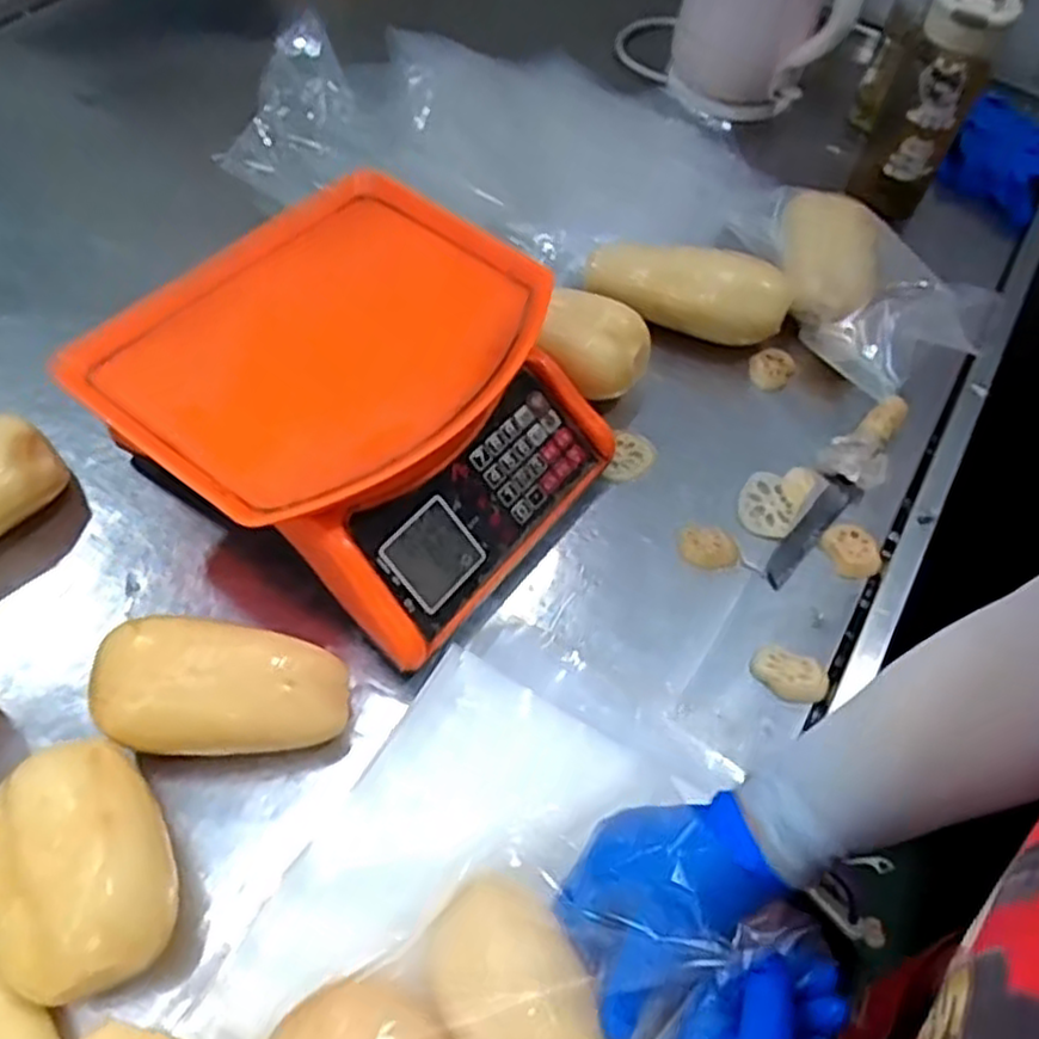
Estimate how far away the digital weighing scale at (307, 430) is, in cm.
59.3
